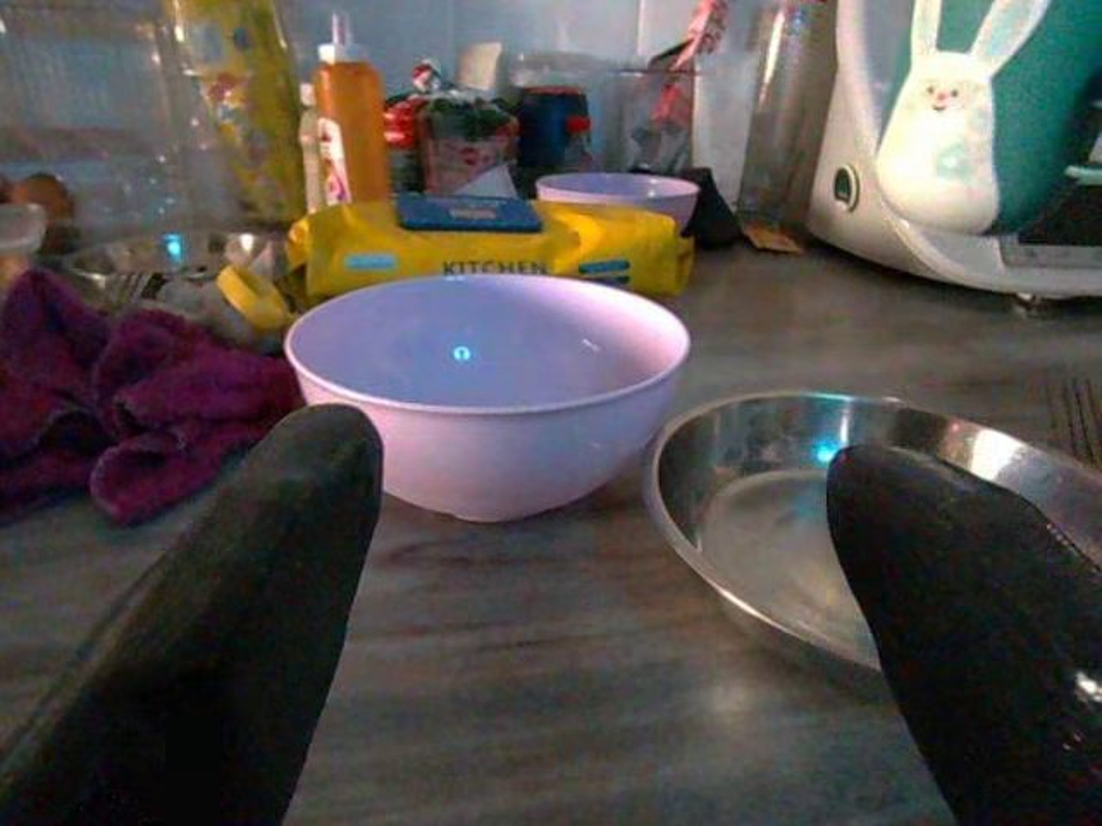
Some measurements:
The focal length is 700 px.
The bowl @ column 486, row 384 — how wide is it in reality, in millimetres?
117 mm wide.
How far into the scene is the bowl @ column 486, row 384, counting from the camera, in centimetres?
Roughly 29.5 cm.
